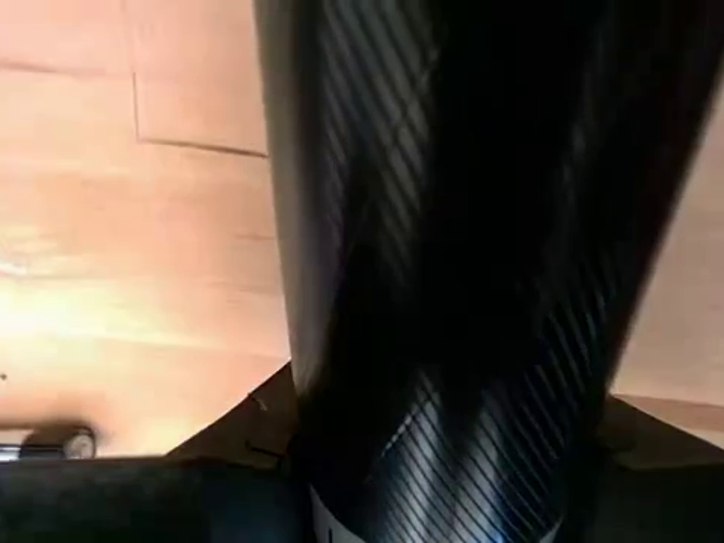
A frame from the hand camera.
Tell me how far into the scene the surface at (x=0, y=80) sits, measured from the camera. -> about 83 mm
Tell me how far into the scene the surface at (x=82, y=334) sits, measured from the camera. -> about 114 mm
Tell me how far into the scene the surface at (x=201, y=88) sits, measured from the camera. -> about 80 mm
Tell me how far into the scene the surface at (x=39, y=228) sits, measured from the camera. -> about 99 mm
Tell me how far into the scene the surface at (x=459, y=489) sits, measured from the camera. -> about 62 mm
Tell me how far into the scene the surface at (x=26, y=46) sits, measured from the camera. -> about 79 mm
